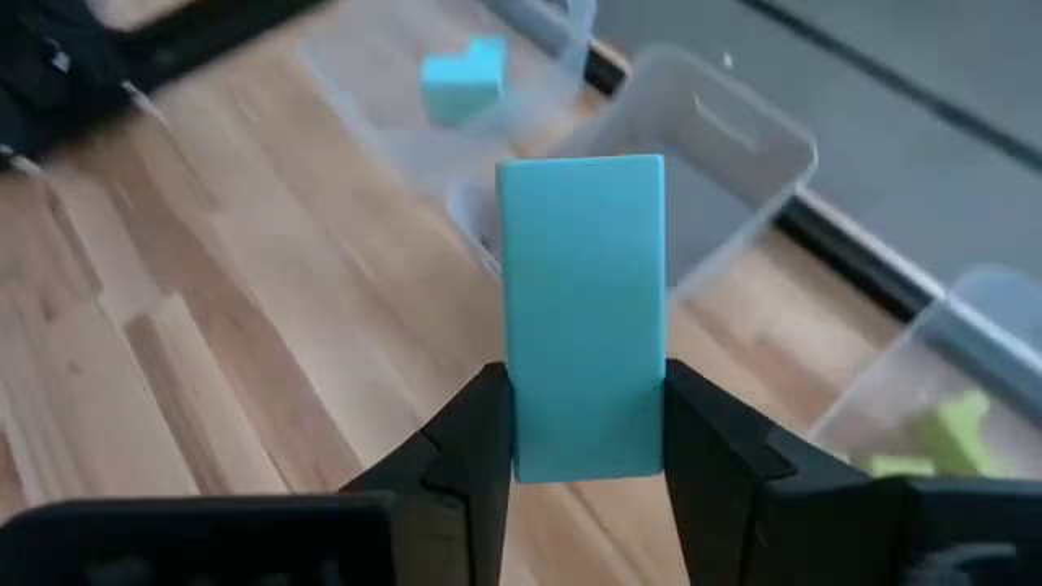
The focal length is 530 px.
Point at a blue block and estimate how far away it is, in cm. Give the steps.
Location: (580, 204)
Edges: (579, 160), (596, 477)
Span in the image = sqrt((596 - 579)^2 + (477 - 160)^2) = 317 px
Physical span: about 5.9 cm
Distance from the camera = focal length * physical span / span in the image = 530 * 5.9 / 317 = 9.9 cm
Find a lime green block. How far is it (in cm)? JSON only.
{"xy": [950, 425], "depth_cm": 28.1}
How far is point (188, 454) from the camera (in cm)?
33.6
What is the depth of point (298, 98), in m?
0.48
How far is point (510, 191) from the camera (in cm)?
9.5
